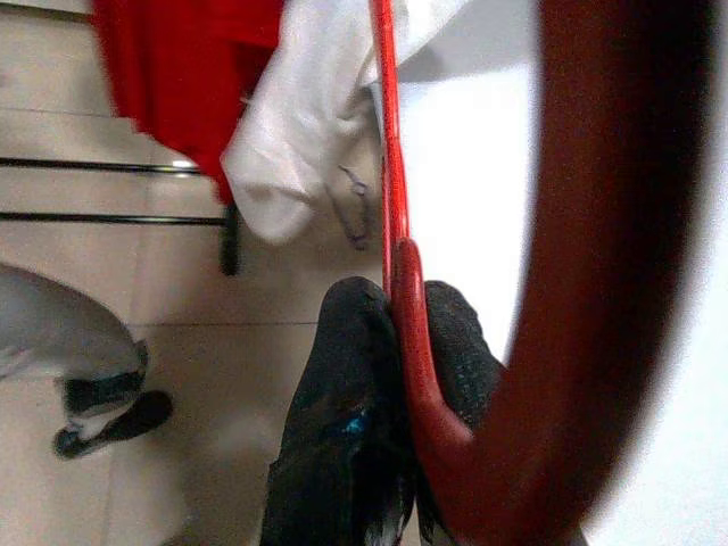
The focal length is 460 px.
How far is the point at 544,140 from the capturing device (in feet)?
0.197

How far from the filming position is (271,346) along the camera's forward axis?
0.872 m

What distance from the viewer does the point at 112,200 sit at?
0.932 metres

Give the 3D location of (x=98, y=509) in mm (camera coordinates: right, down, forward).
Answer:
(-409, 373, 701)

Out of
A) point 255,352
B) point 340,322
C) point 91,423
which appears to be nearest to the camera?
point 340,322

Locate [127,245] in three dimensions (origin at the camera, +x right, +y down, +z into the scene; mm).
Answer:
(-464, -42, 896)

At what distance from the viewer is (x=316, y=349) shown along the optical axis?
2.77 inches

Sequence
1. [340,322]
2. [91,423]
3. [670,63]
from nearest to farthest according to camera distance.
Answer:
[670,63]
[340,322]
[91,423]

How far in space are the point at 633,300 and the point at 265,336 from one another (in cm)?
86.4

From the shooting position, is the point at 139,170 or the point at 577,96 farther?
the point at 139,170

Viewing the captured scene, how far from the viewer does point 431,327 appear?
70 millimetres

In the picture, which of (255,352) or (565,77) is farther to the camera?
(255,352)

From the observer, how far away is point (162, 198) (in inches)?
37.51

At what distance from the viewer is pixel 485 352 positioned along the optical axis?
0.066m

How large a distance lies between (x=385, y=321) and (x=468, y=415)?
19mm

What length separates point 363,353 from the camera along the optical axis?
0.064 metres

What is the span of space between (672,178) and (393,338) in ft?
0.137

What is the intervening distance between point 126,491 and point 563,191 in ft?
2.810

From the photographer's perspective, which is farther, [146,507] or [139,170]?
[139,170]

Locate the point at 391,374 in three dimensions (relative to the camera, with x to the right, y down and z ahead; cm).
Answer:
(0.4, 1.5, 6.4)

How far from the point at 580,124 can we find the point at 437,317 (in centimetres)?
3.3

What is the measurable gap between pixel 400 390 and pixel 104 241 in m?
0.978

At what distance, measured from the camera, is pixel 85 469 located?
28.39 inches
